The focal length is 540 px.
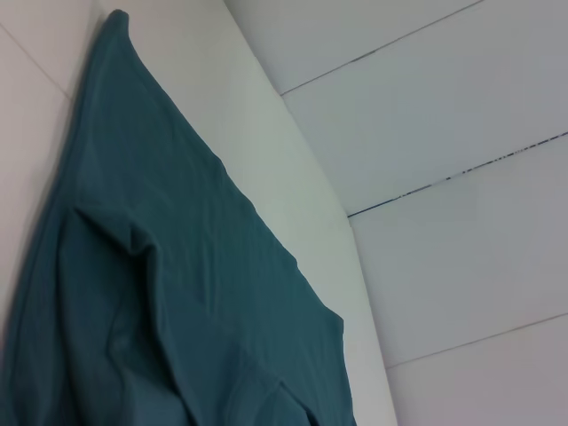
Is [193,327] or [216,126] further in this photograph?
[216,126]

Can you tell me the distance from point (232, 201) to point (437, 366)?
60.4 cm

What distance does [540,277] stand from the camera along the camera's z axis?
3.266ft

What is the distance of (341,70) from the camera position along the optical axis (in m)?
1.019

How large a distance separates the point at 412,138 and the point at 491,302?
14.29 inches

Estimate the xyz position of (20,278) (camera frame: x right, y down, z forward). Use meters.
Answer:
(-0.125, 0.030, 0.264)

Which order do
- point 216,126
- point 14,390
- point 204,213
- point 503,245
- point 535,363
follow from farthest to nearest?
point 503,245
point 535,363
point 216,126
point 204,213
point 14,390

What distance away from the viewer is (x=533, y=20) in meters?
0.965

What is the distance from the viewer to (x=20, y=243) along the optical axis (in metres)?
0.273

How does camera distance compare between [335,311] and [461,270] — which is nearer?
[335,311]

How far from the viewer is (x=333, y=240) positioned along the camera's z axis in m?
1.015

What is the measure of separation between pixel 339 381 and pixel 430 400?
34.4cm

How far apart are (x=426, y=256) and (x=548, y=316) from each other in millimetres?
256

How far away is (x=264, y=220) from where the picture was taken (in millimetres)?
665

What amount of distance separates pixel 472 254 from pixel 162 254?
0.833 m

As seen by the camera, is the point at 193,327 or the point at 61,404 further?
the point at 193,327

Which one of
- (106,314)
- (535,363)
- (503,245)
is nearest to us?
(106,314)

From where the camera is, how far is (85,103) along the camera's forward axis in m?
0.374

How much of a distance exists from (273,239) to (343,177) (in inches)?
21.98

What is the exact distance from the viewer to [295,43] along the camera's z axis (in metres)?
0.978

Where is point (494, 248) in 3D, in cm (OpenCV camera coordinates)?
(42.4, 6.1, 106.9)

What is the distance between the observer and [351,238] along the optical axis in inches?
47.87

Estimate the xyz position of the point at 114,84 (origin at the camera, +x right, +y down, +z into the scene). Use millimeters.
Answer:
(-128, -103, 423)
